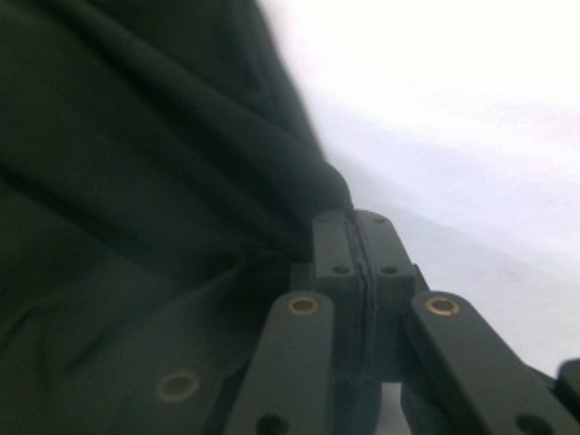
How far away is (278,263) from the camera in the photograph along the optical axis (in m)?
0.14

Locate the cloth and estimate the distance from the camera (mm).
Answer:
(113, 182), 162 mm

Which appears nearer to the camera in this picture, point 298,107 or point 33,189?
point 298,107

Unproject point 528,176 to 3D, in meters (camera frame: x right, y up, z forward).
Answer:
(0.078, 0.013, 0.123)

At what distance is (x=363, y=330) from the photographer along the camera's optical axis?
8.0 cm

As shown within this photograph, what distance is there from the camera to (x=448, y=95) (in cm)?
14.1

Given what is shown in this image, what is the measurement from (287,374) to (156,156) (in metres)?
0.13

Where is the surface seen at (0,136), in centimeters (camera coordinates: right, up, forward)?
(-12.6, 3.5, 17.8)

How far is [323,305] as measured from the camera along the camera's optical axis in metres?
0.07

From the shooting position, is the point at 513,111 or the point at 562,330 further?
the point at 513,111

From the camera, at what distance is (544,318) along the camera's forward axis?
10.6 cm

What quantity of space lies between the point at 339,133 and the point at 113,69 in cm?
10.3

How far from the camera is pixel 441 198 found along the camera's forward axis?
12.7 centimetres

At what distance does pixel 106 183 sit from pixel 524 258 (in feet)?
0.51

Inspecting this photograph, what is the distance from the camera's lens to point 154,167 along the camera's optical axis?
0.525 feet

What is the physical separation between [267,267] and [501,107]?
100mm

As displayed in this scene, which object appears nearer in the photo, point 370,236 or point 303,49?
point 370,236

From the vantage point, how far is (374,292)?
7.7 cm
